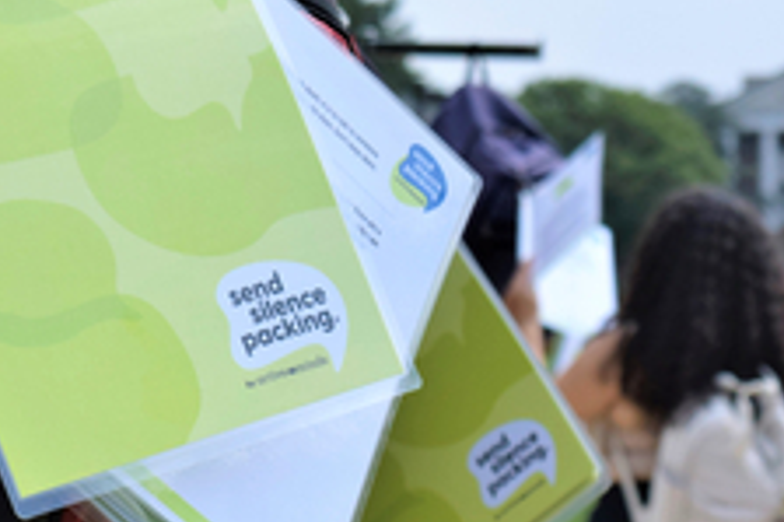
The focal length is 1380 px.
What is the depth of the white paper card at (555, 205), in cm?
322.5
